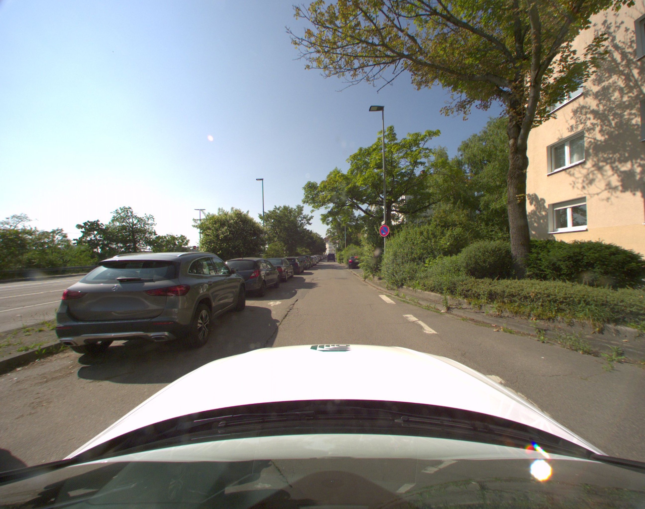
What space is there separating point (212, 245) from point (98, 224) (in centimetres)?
3586

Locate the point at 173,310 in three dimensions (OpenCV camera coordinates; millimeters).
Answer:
(-2212, 822, 3480)

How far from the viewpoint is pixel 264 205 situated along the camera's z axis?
27.6m

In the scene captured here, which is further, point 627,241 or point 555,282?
point 627,241

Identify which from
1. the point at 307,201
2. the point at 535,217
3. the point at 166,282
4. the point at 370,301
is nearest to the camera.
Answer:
the point at 166,282

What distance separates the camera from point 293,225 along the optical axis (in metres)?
29.7

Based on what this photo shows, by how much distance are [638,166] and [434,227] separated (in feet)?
21.8

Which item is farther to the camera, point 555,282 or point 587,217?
point 587,217

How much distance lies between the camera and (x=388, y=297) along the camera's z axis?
857 cm

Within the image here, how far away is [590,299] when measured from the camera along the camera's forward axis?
4191 millimetres

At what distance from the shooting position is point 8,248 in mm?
22116

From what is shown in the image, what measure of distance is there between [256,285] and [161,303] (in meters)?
5.25

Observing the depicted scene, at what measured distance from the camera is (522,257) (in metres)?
6.36

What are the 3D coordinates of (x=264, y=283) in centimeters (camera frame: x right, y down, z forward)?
(-241, 118, 936)

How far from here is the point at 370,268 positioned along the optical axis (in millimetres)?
14729

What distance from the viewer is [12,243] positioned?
22.4 meters

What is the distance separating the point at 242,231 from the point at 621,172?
15.7 meters

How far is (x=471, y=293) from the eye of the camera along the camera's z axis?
623 cm

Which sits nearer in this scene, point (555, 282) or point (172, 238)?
point (555, 282)

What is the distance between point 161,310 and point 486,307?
6.60 meters

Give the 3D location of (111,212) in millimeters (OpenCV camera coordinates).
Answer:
(-35326, -6488, 39529)

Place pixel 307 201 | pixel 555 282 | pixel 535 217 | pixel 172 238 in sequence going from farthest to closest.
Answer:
pixel 172 238
pixel 307 201
pixel 535 217
pixel 555 282

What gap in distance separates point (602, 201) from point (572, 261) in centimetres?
677
